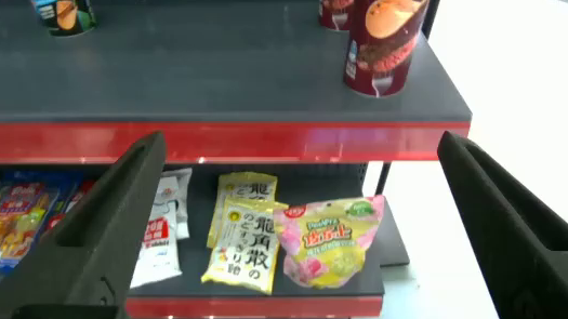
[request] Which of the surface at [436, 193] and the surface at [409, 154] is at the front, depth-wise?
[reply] the surface at [409, 154]
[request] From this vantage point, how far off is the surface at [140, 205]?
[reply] ~104 mm
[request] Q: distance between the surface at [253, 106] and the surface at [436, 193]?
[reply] ~1317 mm
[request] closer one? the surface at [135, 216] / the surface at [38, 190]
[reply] the surface at [135, 216]
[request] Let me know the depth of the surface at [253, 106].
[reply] ~351 mm
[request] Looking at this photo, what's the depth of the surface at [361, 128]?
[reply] ~344 mm
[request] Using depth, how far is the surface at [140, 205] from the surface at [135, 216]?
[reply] ~5 mm
